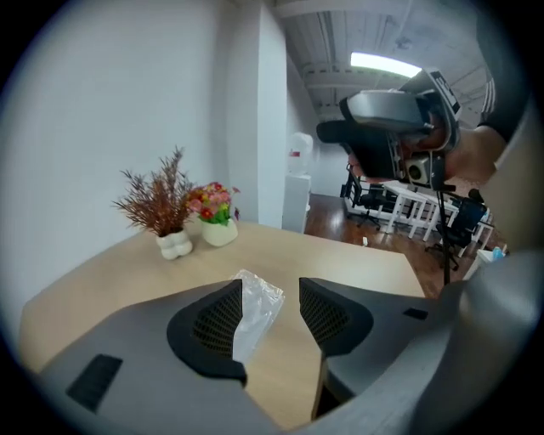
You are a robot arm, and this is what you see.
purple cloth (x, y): Can't see any purple cloth
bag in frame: Yep
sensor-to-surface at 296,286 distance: 26.1 cm
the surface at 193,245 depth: 38.6 cm
